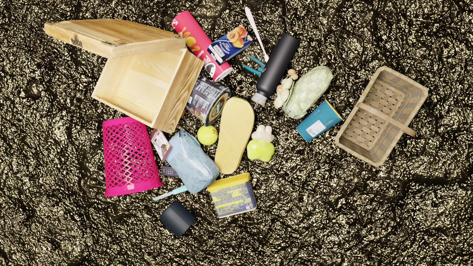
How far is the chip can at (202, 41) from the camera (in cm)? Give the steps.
Edge pixels: (177, 14), (225, 76)
Actual size across the line of sight ≈ 23.8 cm
Size in pixels = sqrt((225 - 177)^2 + (76 - 14)^2) = 78 px
Focal length ≈ 340 px
Depth = focal length * actual size / size in pixels = 340 * 23.8 / 78 = 103.7 cm
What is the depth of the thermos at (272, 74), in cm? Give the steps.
Edge pixels: (292, 36), (257, 104)
Actual size across the line of sight ≈ 22.3 cm
Size in pixels = sqrt((292 - 257)^2 + (104 - 36)^2) = 76 px
Depth = focal length * actual size / size in pixels = 340 * 22.3 / 76 = 99.8 cm
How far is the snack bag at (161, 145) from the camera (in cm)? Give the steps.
Edge pixels: (153, 129), (167, 155)
Actual size across the line of sight ≈ 9.2 cm
Size in pixels = sqrt((167 - 153)^2 + (155 - 129)^2) = 30 px
Depth = focal length * actual size / size in pixels = 340 * 9.2 / 30 = 104.3 cm
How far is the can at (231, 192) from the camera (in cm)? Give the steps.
Edge pixels: (212, 201), (253, 191)
Actual size across the line of sight ≈ 13.4 cm
Size in pixels = sqrt((253 - 212)^2 + (201 - 191)^2) = 42 px
Depth = focal length * actual size / size in pixels = 340 * 13.4 / 42 = 108.5 cm
